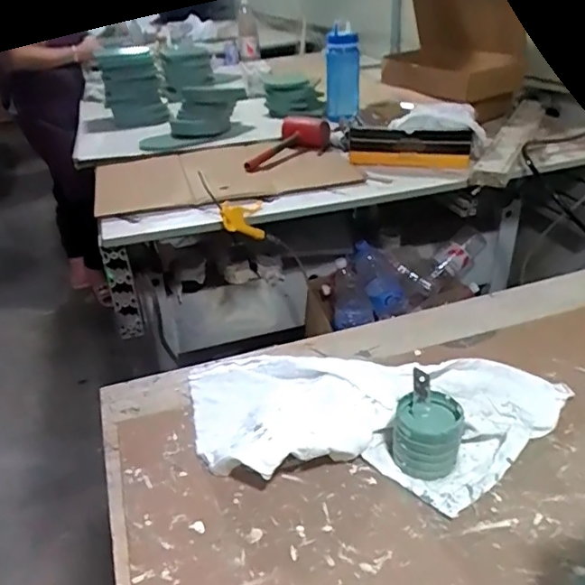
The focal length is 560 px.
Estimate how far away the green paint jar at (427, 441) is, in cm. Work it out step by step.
Opposite edges: (432, 390), (432, 481)
Actual size ≈ 9.1 cm
Apparent size = 481 - 390 = 91 px
Distance = focal length × actual size / apparent size = 560 × 9.1 / 91 = 56.0 cm
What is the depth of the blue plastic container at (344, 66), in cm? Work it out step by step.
Opposite edges: (339, 22), (338, 122)
Actual size ≈ 29.0 cm
Apparent size = √((339 - 338)² + (122 - 22)²) = 100 px
Distance = focal length × actual size / apparent size = 560 × 29.0 / 100 = 162.4 cm
